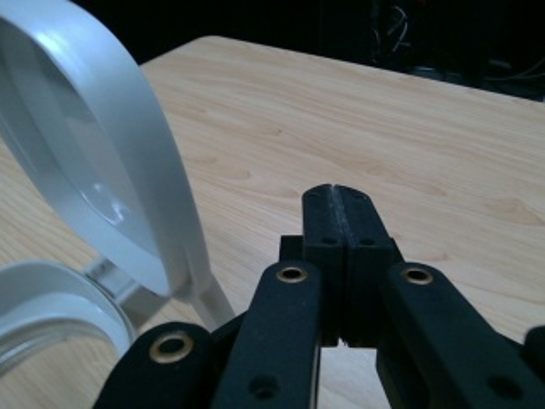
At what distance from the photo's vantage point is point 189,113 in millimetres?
409

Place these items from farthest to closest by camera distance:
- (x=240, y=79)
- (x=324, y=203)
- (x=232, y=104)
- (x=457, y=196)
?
(x=240, y=79) → (x=232, y=104) → (x=457, y=196) → (x=324, y=203)

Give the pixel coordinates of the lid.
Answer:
[87, 154]

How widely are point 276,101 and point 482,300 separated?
287mm

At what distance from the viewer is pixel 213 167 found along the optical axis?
33.3 centimetres

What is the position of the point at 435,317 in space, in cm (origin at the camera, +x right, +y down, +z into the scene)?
(2.6, 1.8, 5.8)

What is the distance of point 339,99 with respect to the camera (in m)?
0.395

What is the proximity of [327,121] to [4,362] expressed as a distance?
30.5cm

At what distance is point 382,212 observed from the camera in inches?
10.63

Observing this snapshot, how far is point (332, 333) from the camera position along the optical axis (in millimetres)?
81

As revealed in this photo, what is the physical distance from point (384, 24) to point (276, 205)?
5.269 ft

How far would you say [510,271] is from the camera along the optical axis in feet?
0.724

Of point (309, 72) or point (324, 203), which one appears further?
point (309, 72)

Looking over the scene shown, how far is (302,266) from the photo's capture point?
0.076 meters

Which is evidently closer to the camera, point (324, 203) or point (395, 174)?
point (324, 203)

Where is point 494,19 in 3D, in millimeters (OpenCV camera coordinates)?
(796, -664, 1257)

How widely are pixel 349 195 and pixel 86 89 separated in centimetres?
7.3

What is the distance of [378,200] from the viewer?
0.279 m
